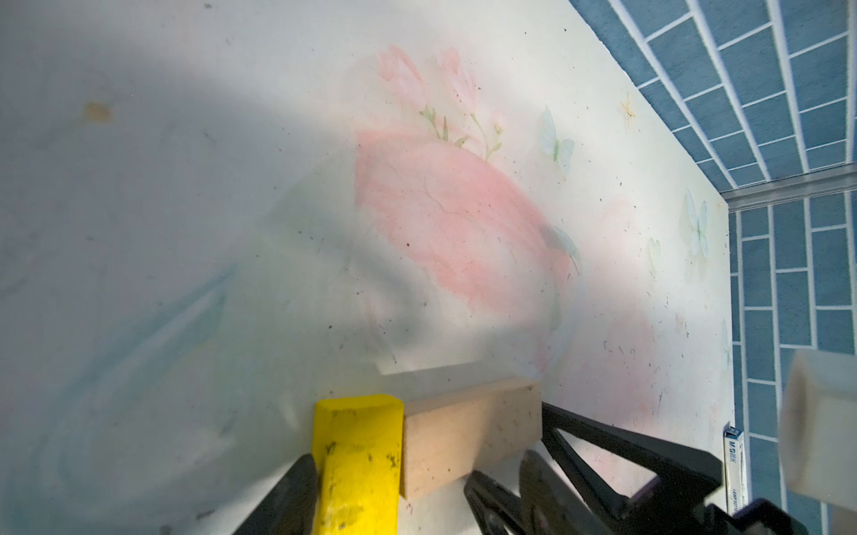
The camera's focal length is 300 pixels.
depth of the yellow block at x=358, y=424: 103 mm.
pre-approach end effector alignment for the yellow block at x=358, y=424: Left: 21 mm / up: 2 mm.
